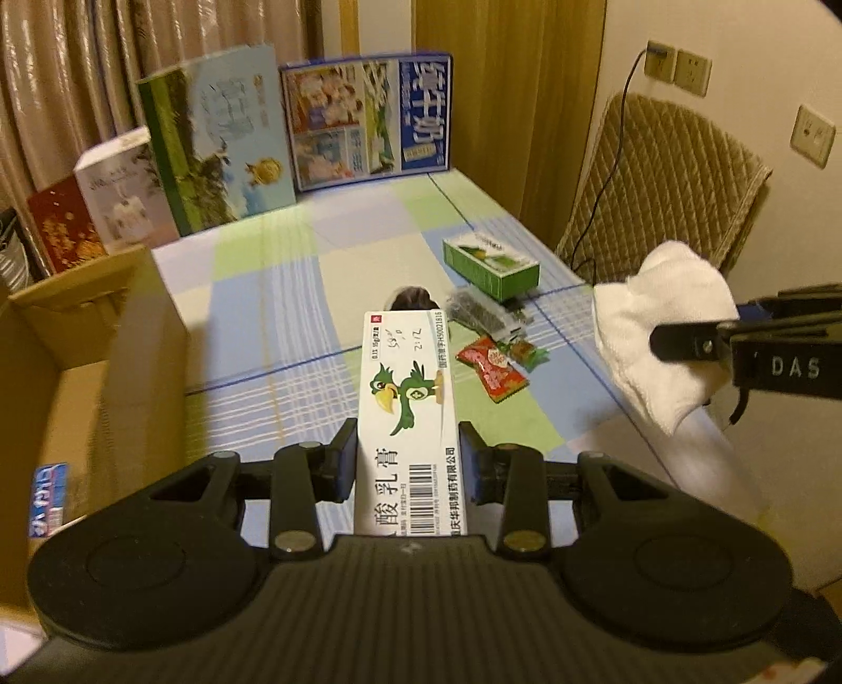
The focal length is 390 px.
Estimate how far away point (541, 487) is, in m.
0.078
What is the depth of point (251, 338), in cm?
40.1
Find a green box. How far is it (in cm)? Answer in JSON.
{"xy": [501, 271], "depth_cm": 40.1}
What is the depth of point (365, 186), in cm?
64.8
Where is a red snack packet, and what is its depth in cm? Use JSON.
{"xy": [501, 381], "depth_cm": 35.4}
